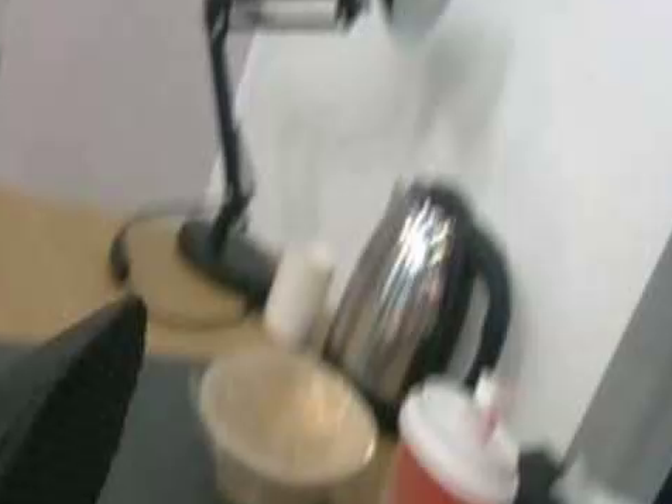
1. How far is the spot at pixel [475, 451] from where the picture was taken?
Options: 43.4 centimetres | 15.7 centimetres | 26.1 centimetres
43.4 centimetres
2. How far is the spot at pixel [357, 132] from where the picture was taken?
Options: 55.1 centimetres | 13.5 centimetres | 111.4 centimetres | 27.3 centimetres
111.4 centimetres
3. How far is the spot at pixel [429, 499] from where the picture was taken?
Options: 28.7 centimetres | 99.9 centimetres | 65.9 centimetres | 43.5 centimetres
43.5 centimetres
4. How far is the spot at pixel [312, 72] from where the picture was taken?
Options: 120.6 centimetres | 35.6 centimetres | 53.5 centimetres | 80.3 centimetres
120.6 centimetres
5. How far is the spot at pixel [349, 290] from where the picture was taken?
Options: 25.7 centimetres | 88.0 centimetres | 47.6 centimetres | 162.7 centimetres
88.0 centimetres
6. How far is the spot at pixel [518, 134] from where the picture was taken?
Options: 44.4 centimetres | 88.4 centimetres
88.4 centimetres
